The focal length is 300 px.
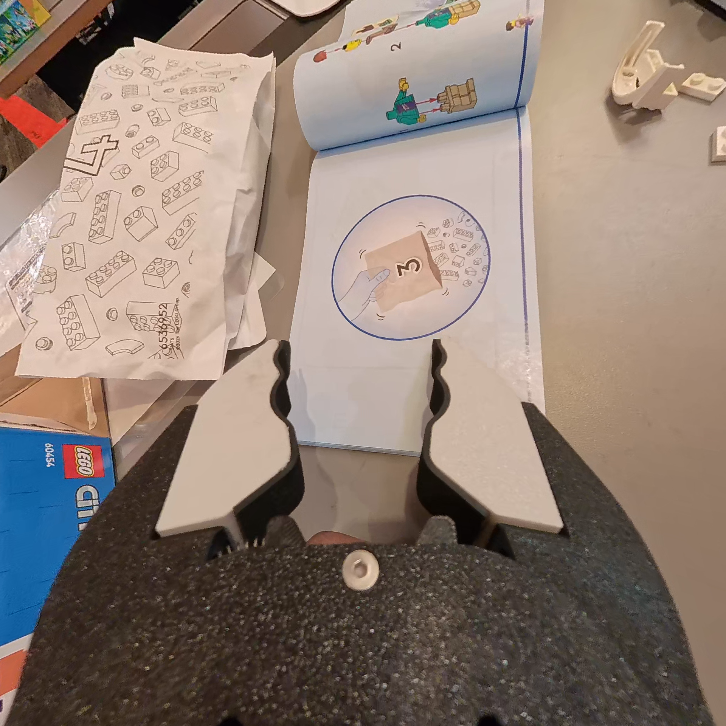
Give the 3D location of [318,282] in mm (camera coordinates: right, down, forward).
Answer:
(-26, -47, 179)

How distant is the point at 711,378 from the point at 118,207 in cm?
29.1

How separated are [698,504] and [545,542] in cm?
10.0

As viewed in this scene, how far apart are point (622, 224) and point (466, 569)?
0.170m

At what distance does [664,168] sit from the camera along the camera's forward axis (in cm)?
14.3

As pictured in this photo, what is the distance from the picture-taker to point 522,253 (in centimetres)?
14.7

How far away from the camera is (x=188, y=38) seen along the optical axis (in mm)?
317

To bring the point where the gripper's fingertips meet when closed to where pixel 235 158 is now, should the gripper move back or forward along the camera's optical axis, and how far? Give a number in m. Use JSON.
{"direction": "forward", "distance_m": 0.039}

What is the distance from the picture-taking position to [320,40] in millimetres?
250

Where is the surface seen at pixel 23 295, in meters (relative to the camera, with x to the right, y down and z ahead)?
(-0.296, -0.059, 0.266)

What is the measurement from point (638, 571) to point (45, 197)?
0.494 meters

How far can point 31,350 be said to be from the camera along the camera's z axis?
0.520 feet

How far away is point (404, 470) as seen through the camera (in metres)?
0.139

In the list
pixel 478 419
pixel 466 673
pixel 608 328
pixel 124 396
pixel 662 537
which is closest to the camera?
pixel 466 673

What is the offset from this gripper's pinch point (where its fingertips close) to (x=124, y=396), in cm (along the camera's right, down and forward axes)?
(-15.6, 3.2, 5.6)

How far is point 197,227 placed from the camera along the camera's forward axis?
6.59 inches

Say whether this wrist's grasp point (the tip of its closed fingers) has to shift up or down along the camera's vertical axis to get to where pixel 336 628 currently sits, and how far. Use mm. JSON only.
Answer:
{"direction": "down", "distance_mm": 48}

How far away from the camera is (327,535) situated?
140mm

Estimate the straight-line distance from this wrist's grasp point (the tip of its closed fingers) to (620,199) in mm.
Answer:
141

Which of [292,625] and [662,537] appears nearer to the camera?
[292,625]

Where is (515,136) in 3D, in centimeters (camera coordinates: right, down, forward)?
(8.0, -11.9, 16.0)

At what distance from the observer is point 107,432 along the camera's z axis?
0.638 feet

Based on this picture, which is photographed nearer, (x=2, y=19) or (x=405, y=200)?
(x=405, y=200)

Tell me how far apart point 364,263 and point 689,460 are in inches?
6.38

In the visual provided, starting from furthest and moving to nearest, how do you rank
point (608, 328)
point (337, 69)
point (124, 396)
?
1. point (124, 396)
2. point (337, 69)
3. point (608, 328)

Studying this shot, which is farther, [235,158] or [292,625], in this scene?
[235,158]

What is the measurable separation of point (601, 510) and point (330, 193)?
19.8cm
